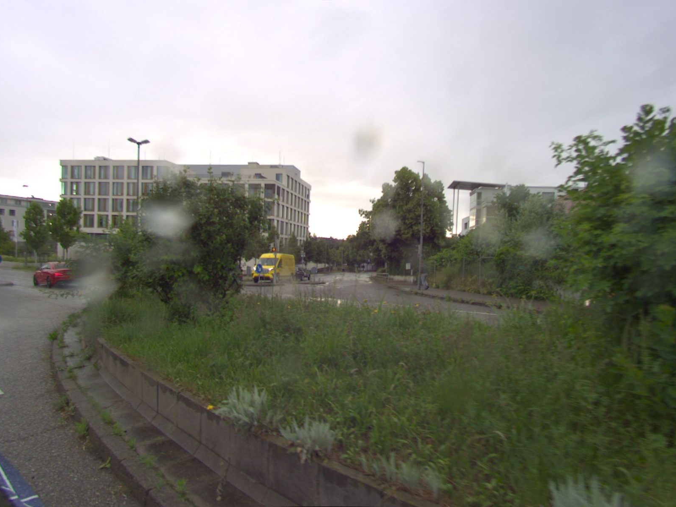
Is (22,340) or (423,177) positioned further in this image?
(423,177)

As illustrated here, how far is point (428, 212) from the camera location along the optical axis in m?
40.3

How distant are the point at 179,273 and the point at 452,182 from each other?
69714 millimetres

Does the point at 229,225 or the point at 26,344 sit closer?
the point at 229,225

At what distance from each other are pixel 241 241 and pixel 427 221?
1384 inches

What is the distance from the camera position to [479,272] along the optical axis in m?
22.3

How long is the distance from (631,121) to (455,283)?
22.1 meters

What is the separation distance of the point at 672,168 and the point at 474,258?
68.9 feet

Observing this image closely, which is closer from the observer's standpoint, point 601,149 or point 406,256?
point 601,149

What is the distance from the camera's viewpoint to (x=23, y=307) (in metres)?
13.8

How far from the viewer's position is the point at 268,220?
19.3 feet

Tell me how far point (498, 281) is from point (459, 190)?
61.7 metres

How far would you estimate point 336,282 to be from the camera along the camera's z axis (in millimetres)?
3598

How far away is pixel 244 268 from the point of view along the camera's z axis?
19.5 ft

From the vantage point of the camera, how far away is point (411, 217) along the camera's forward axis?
39645mm

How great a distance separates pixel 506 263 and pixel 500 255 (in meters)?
0.39

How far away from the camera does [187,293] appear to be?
561 cm

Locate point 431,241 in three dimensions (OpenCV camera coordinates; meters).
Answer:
(9.04, -1.12, 41.15)

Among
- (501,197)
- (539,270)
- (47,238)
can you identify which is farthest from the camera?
(501,197)

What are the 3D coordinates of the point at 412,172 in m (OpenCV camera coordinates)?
(7.41, -7.87, 42.33)

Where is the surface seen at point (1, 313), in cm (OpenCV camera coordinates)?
(-994, 173, 1224)

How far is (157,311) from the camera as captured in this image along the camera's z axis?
6.91m

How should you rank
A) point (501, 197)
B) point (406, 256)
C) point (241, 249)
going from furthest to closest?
point (501, 197) → point (406, 256) → point (241, 249)
